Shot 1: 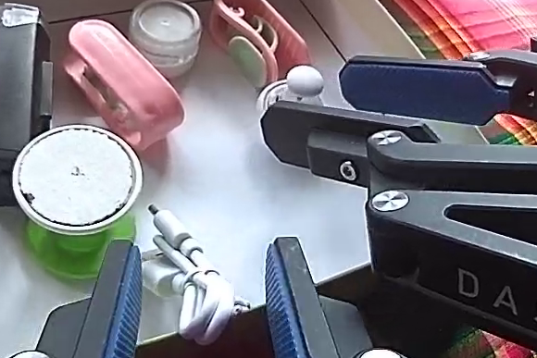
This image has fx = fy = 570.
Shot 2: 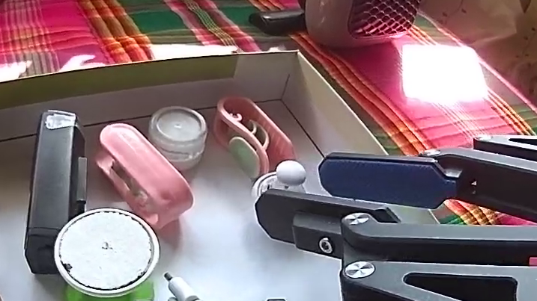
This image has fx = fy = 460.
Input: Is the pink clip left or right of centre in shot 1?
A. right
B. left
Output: B.
